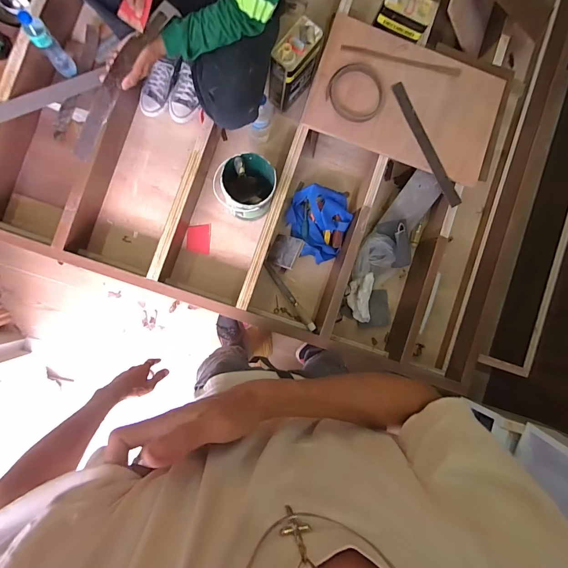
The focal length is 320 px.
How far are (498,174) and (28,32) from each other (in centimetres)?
163.1

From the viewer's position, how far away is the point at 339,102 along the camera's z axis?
1.079 m

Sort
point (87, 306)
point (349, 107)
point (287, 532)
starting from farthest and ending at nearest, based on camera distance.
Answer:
point (87, 306) > point (349, 107) > point (287, 532)

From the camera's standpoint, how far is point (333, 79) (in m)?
1.069

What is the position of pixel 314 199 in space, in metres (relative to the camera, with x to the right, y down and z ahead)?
(0.110, -0.303, 1.166)

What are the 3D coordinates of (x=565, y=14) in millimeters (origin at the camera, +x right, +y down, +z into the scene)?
(1043, -996, 1201)

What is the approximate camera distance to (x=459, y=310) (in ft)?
4.049

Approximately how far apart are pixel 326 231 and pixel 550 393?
1023 millimetres

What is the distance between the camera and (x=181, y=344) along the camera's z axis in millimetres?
1390

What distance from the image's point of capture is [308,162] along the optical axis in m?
1.248

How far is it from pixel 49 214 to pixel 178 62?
748mm

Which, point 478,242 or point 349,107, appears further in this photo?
point 478,242

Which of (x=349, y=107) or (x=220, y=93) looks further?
(x=349, y=107)

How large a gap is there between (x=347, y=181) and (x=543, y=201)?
38.84 inches

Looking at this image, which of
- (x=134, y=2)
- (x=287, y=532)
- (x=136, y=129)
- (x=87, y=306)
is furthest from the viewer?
(x=87, y=306)

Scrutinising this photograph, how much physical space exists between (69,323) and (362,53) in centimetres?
151.1

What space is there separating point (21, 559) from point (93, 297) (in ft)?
4.430

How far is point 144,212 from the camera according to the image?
46.13 inches

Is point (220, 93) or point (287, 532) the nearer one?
point (287, 532)

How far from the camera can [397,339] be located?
1214 millimetres

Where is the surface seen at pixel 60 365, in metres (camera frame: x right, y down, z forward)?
(-0.938, 0.343, 1.364)

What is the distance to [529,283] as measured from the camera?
1.402 meters

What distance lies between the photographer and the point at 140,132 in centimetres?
118.8
